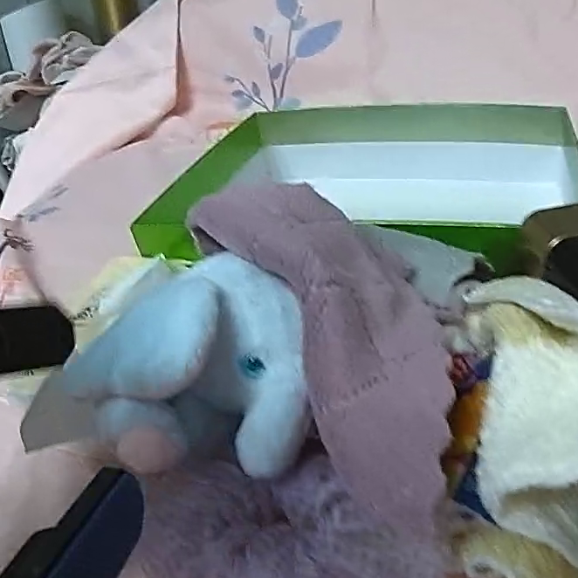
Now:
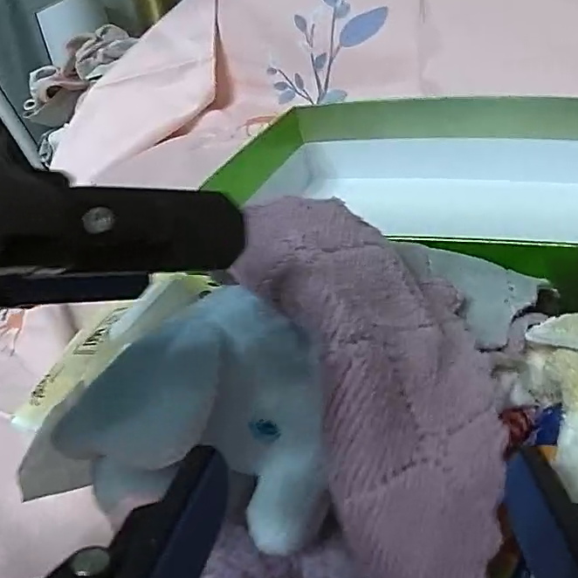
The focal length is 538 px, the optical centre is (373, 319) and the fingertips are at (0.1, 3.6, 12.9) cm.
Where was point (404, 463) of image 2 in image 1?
[369, 379]
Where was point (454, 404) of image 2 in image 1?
[407, 340]
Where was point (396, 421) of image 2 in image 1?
[363, 347]
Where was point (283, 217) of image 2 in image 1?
[264, 196]
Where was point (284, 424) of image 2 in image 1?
[268, 360]
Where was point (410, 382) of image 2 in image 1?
[372, 321]
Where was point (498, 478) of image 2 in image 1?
[446, 391]
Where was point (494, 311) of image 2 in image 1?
[438, 278]
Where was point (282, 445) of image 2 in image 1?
[267, 378]
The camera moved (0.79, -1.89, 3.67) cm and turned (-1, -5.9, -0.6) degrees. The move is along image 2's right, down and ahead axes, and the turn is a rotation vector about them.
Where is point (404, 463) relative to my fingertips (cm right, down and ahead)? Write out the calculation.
Match in image 1: (369, 379)
Lens distortion: small
Without the rotation = (369, 379) rotated by (1, 5.9, 0.6) degrees = (424, 370)
Disparity in y = 370 - 463 = -93 px
Pixels from centre = 370 - 319 = 51 px
Depth = (focal length × move down - pixels from centre × move ahead) / disparity = (538 × (-1.89) - 51 × 3.67) / (-93) = (-1016.82 - 187.17) / (-93) = -1203.99 / (-93) = 12.9 cm
Right of the camera = (x - centre x) × depth / focal length = (404 - 373) × 12.9 / 538 = 0.7 cm
Down from the camera = (y - centre y) × depth / focal length = (463 - 319) × 12.9 / 538 = 3.5 cm
Offset = (right, down, depth) - fingertips = (0.7, 3.5, 12.9) - (0.1, 3.6, 12.9) = (0.6, -0.1, 0.0) cm
If I closed now, would that point be between the fingertips? yes
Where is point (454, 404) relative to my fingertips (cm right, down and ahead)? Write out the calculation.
Match in image 1: (407, 340)
Lens distortion: small
Without the rotation = (407, 340) rotated by (1, 5.9, 0.6) degrees = (463, 331)
Disparity in y = 331 - 404 = -73 px
Pixels from centre = 331 - 319 = 12 px
Depth = (focal length × move down - pixels from centre × move ahead) / disparity = (538 × (-1.89) - 12 × 3.67) / (-73) = (-1016.82 - 44.04) / (-73) = -1060.86 / (-73) = 14.5 cm
Right of the camera = (x - centre x) × depth / focal length = (454 - 373) × 14.5 / 538 = 2.2 cm
Down from the camera = (y - centre y) × depth / focal length = (404 - 319) × 14.5 / 538 = 2.3 cm
Offset = (right, down, depth) - fingertips = (2.2, 2.3, 14.5) - (0.1, 3.6, 12.9) = (2.1, -1.3, 1.6) cm
If I closed now, would that point be between the fingertips? no
